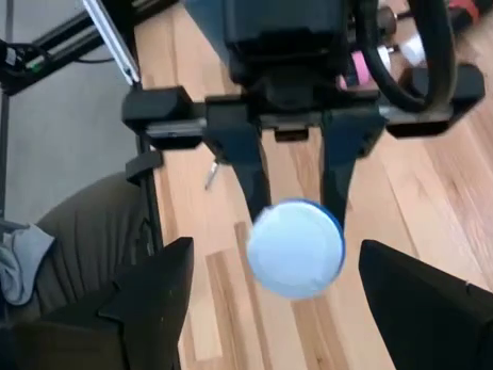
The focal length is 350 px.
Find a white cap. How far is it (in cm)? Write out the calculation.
Location: (295, 244)
Endpoints: (261, 213), (330, 283)
Size in the image = √((330 − 261)² + (283 − 213)²) = 98 px
True size ≈ 2.8 cm
Depth = focal length × true size / size in the image = 350 × 2.8 / 98 = 10.0 cm
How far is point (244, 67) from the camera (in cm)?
17.2
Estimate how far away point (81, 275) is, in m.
0.749
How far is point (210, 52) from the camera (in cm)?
49.1
